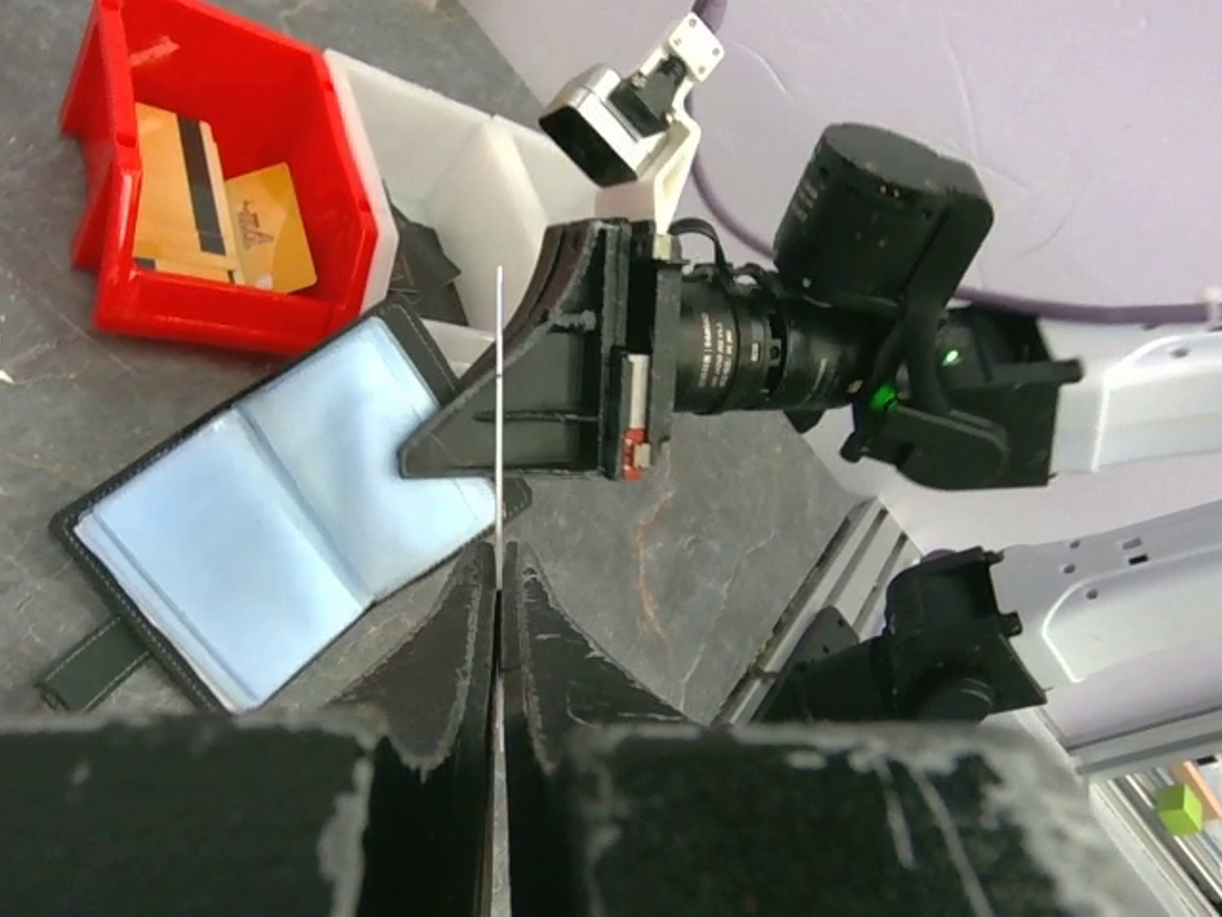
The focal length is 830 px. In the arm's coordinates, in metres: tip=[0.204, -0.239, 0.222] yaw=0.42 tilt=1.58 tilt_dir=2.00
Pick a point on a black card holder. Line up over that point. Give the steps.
Black card holder: at (125, 640)
Spot straight below the gripper: (162, 843)
Error right in the image ≈ -0.032 m
Error up in the image ≈ 0.067 m
Image right, in the arm's axes = (cos(yaw), sin(yaw)) = (cos(0.42), sin(0.42)) = (0.913, 0.408)
Image up, in the arm's axes = (-sin(yaw), cos(yaw)) = (-0.408, 0.913)
Move = error right * image right + error up * image up = -0.032 * (0.913, 0.408) + 0.067 * (-0.408, 0.913) = (-0.057, 0.048) m
New position = tip + move = (0.204, -0.239) + (-0.057, 0.048) = (0.147, -0.191) m
Length of the move = sqrt((-0.057)^2 + 0.048^2) = 0.075 m
Lined up to begin with (within 0.02 m)? 0.075 >= 0.02, so no
